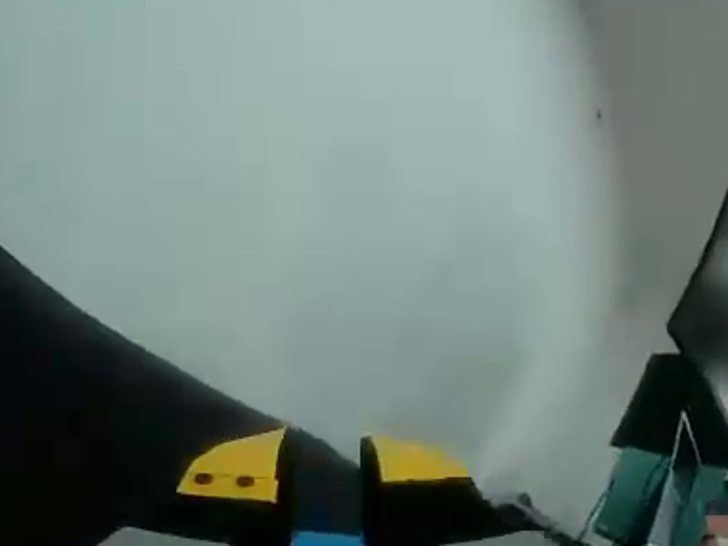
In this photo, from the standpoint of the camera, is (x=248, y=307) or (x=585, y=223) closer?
(x=248, y=307)

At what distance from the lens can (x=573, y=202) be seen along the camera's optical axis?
4.248 ft

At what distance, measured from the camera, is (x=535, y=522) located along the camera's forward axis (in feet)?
4.42

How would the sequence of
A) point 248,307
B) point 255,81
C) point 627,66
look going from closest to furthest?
point 255,81 → point 248,307 → point 627,66

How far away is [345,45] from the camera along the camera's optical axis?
586 mm

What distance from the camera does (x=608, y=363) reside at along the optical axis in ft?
7.02

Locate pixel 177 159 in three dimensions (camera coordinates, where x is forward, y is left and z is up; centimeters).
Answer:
(46.8, 23.9, 14.4)

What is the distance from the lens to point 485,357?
3.632 ft

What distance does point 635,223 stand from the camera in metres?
1.75

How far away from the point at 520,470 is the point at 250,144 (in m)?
1.85

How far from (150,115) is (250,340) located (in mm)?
360

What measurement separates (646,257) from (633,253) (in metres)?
0.08

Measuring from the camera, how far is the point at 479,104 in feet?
2.77

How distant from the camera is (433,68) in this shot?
72.7 cm

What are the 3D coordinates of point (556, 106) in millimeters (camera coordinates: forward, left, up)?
(1105, -618, 517)

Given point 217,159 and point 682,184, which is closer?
point 217,159

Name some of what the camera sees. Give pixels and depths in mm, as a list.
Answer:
- plain white wall [236,123]: 508 mm

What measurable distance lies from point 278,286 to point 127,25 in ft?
1.44
